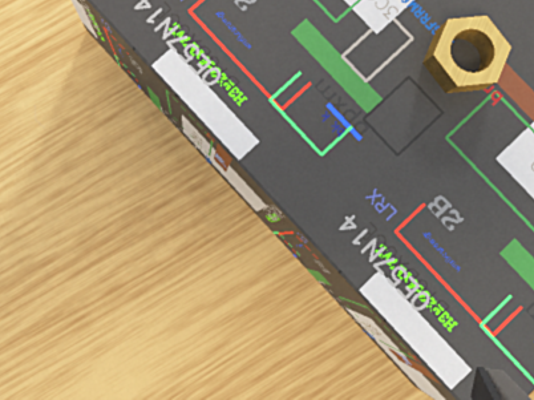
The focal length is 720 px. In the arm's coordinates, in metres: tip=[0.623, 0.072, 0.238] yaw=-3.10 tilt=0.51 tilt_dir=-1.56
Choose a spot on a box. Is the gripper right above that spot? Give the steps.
Box: pixel (372, 134)
Spot straight below the gripper: (197, 304)
Error right in the image ≈ 0.049 m
Error up in the image ≈ 0.055 m
Image right, in the arm's axes = (cos(yaw), sin(yaw)) = (cos(-3.10), sin(-3.10)) = (-0.999, -0.042)
Image up, in the arm's axes = (-sin(yaw), cos(yaw)) = (0.042, -0.999)
Move = error right × image right + error up × image up = 0.049 × (-0.999, -0.042) + 0.055 × (0.042, -0.999) = (-0.047, -0.057) m
Target = tip + move = (0.623, 0.072) + (-0.047, -0.057) = (0.576, 0.015) m
Length of the move = √((-0.047)² + (-0.057)²) = 0.074 m
Lined up (within 0.02 m)? 0.074 ≥ 0.02, so no
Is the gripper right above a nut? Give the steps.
Nut: pixel (484, 44)
Spot straight below the gripper: (197, 304)
Error right in the image ≈ 0.080 m
Error up in the image ≈ 0.082 m
Image right, in the arm's axes = (cos(yaw), sin(yaw)) = (cos(-3.10), sin(-3.10)) = (-0.999, -0.042)
Image up, in the arm's axes = (-sin(yaw), cos(yaw)) = (0.042, -0.999)
Move = error right × image right + error up × image up = 0.080 × (-0.999, -0.042) + 0.082 × (0.042, -0.999) = (-0.076, -0.085) m
Target = tip + move = (0.623, 0.072) + (-0.076, -0.085) = (0.547, -0.013) m
Length of the move = √((-0.076)² + (-0.085)²) = 0.114 m
Lined up (within 0.02 m)? 0.114 ≥ 0.02, so no
